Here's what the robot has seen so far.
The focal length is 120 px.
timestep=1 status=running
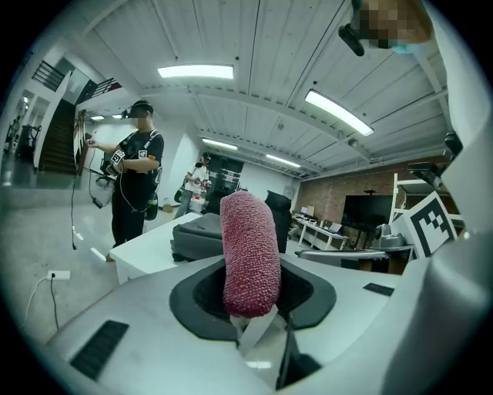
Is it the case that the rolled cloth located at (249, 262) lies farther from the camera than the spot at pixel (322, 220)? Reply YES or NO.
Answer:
NO.
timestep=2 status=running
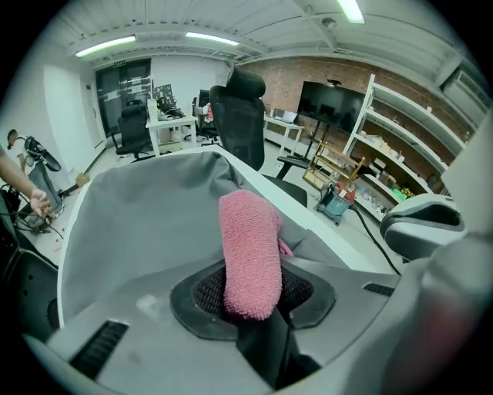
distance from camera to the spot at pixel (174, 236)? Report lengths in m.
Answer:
0.128 metres.
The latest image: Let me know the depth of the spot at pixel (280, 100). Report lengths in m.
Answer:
2.575 metres.
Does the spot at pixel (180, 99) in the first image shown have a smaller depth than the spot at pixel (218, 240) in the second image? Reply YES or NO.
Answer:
NO.
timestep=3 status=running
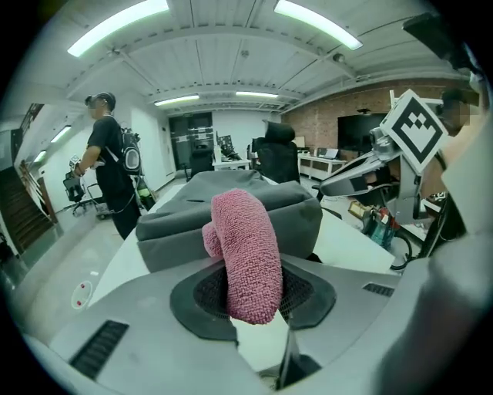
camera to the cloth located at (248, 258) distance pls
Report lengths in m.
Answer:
0.077 metres.
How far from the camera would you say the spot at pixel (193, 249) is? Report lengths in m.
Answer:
0.118 metres.
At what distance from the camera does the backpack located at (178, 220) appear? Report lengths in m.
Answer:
0.130 metres.
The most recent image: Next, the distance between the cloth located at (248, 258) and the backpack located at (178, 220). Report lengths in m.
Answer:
0.103 metres.
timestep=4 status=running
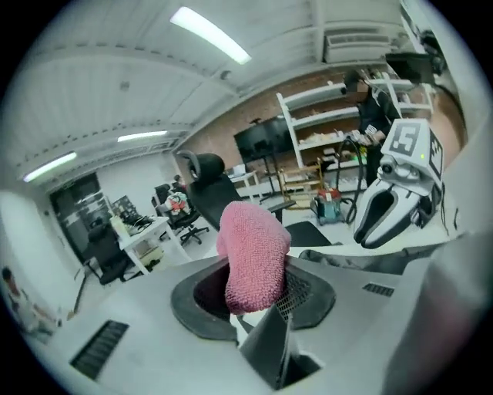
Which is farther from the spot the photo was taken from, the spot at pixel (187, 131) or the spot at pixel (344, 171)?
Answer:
The spot at pixel (187, 131).
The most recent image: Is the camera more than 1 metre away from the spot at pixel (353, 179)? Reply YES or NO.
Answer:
YES.
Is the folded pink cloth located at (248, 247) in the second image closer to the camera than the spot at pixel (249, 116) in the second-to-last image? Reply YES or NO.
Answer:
YES.
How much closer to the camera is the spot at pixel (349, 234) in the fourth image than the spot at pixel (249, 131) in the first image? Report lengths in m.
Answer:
2.131 metres.
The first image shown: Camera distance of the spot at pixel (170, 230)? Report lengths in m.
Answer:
0.531 metres.
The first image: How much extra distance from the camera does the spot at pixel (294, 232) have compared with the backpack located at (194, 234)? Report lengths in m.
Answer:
3.507 metres.
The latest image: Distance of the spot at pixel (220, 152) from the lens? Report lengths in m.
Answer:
3.322 metres.
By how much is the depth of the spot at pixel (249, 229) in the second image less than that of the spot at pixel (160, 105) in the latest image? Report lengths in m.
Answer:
1.659 metres.
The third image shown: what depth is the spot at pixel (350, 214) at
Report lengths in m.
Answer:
1.527 metres.
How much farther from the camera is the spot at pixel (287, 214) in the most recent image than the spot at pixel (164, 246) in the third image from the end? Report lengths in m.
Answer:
1.777 metres.
